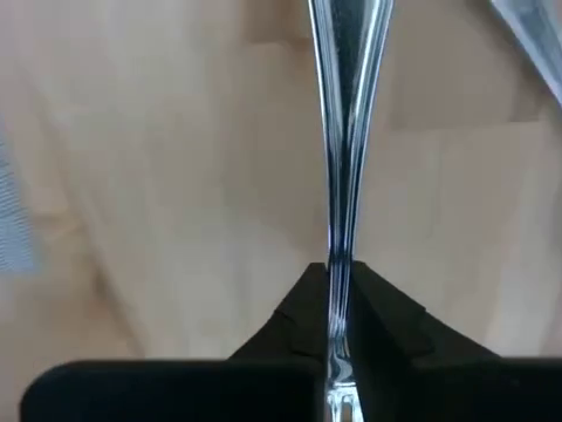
Query: Compute the depth of point column 294, row 24 in camera coordinates. In centimeters, please. Round it.
Result: About 9 cm.
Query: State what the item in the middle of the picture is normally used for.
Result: Picking up and eating food
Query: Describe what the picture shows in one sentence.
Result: A black gripper holds a shiny metal fork above a light wooden surface, with part of another metal item at the top right and something grey and textured at the left edge.
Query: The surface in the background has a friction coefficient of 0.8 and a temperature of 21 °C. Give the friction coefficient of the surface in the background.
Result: 0.8
